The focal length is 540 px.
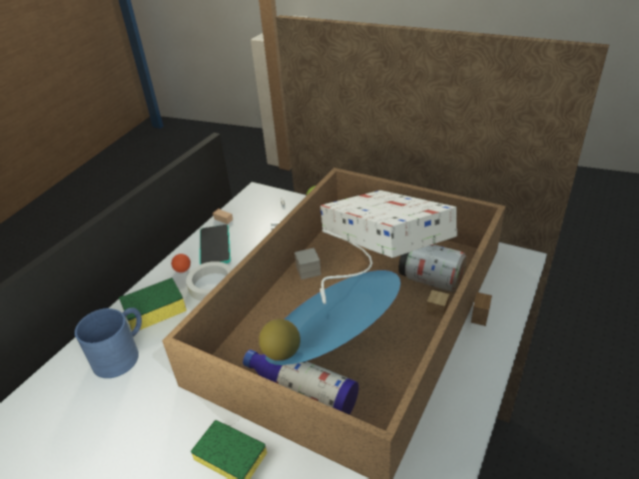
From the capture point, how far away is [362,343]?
993 mm

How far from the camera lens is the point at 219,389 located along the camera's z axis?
0.871 meters

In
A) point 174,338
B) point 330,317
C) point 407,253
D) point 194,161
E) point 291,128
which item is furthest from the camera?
point 291,128

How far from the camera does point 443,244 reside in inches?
47.53

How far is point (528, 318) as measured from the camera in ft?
5.173

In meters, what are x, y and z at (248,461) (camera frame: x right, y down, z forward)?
(-0.106, 0.329, 0.798)

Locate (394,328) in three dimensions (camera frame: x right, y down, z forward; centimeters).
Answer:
(14.3, 16.9, 101.8)

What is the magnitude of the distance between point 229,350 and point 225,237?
350 millimetres

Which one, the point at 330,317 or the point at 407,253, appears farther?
the point at 407,253

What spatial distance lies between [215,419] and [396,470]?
29.3 cm

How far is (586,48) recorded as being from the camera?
1106 mm

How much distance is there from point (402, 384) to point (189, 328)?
37.5 cm

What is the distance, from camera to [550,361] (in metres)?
2.076

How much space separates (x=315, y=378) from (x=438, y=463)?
0.734 feet

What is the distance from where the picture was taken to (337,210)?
1.089 m

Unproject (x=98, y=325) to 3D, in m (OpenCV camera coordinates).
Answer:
(-0.408, 0.159, 0.992)

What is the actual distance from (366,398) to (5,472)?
0.578 m

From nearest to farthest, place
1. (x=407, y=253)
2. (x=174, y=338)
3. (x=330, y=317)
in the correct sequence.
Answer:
(x=174, y=338) → (x=330, y=317) → (x=407, y=253)

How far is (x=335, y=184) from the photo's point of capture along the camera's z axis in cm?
128.1

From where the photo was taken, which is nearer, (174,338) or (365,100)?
(174,338)

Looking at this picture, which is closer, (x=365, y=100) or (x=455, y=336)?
(x=455, y=336)

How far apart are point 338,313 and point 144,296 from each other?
0.406 m

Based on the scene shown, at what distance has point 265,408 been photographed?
32.63 inches
